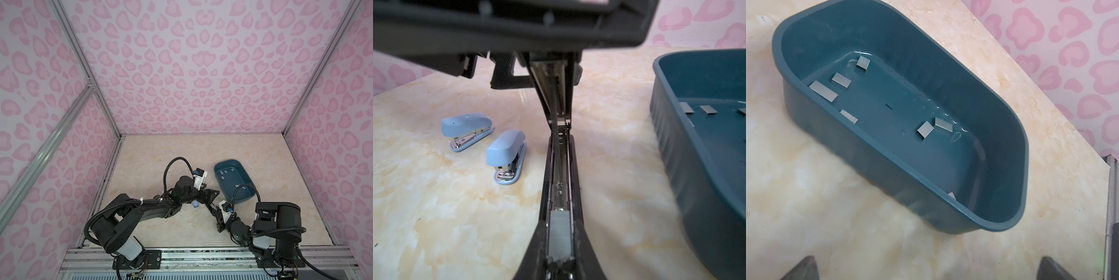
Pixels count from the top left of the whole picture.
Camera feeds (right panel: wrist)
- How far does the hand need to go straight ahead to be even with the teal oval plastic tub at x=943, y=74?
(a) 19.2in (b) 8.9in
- b
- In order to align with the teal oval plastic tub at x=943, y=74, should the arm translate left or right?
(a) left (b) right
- b
